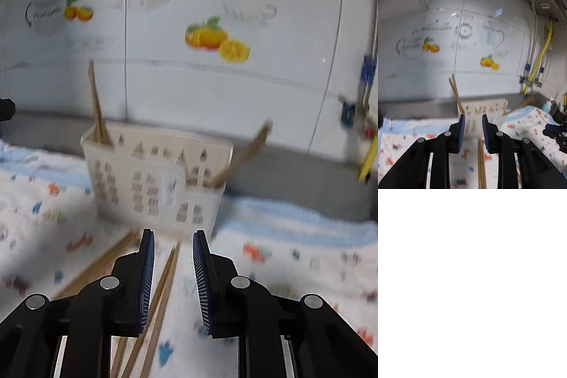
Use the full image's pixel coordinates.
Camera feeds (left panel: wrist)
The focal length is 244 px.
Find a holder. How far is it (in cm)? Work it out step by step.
Position in the image: (156, 180)
Endpoints: (84, 155), (222, 195)
Apparent size = √((222 - 84)² + (195 - 155)²) = 144 px
Real size ≈ 18.9 cm
Depth = focal length · real size / apparent size = 244 · 18.9 / 144 = 32.0 cm
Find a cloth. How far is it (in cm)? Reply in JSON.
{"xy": [310, 283], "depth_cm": 29.0}
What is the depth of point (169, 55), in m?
0.351
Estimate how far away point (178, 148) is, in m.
0.334
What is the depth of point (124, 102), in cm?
41.9
